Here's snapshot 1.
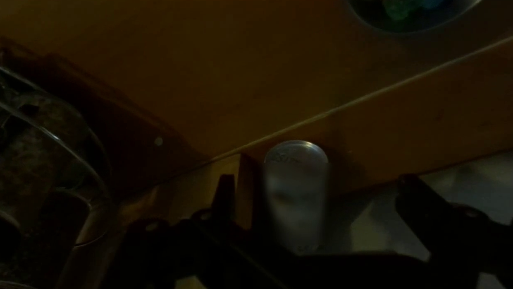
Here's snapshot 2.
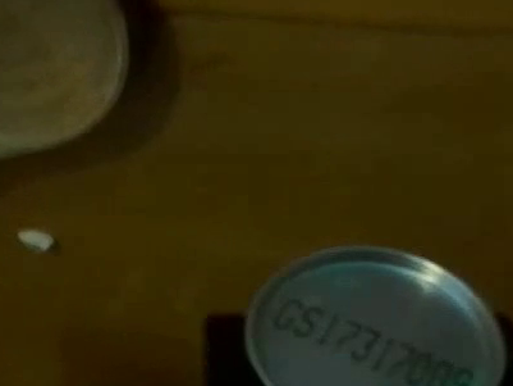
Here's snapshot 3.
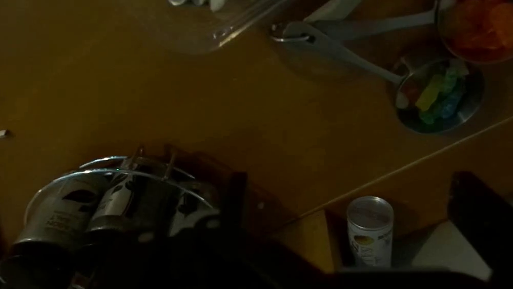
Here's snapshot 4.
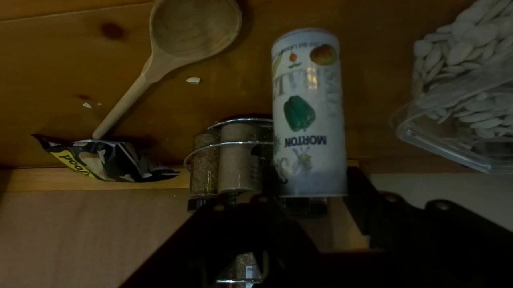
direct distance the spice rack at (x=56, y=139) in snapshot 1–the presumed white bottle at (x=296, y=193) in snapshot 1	13.6 cm
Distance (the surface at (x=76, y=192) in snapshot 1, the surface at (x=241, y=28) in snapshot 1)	18.6 cm
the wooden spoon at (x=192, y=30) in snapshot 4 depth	20.8 cm
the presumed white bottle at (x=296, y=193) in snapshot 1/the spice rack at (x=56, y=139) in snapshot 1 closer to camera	the spice rack
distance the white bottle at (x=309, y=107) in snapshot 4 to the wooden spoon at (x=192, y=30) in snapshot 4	10.9 cm
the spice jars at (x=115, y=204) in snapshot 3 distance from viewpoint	26.3 cm
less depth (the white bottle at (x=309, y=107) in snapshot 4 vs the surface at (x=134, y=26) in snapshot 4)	the white bottle at (x=309, y=107) in snapshot 4
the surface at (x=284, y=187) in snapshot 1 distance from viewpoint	19.0 cm
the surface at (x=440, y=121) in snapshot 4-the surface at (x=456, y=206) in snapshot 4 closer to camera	the surface at (x=456, y=206) in snapshot 4
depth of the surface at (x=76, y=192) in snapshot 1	24.2 cm
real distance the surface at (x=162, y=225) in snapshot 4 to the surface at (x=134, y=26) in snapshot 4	32.4 cm
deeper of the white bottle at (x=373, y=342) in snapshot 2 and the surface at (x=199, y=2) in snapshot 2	the surface at (x=199, y=2) in snapshot 2
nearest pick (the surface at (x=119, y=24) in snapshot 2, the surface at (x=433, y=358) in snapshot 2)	the surface at (x=433, y=358) in snapshot 2
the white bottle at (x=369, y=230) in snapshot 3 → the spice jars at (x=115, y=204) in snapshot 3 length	20.1 cm
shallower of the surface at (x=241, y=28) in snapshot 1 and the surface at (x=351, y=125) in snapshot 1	the surface at (x=241, y=28) in snapshot 1
